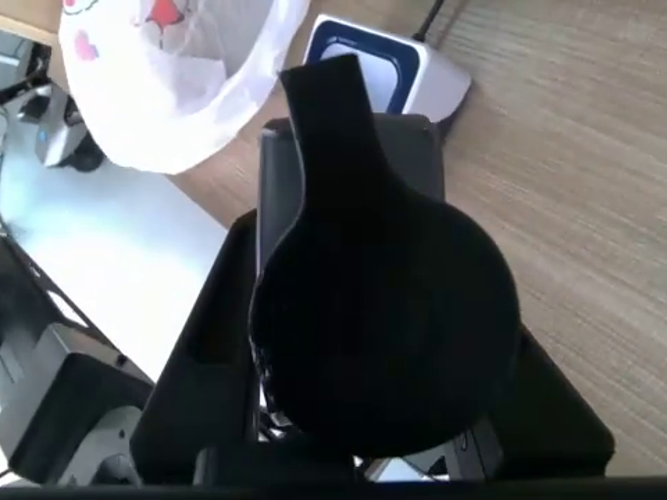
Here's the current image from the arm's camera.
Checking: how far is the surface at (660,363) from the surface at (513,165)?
approximately 14 centimetres

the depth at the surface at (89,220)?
approximately 201 centimetres

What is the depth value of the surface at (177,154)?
approximately 44 centimetres

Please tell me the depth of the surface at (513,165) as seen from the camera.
approximately 30 centimetres

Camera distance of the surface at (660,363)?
approximately 26 centimetres

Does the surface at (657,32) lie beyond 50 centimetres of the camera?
no

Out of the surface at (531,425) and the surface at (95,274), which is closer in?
the surface at (531,425)

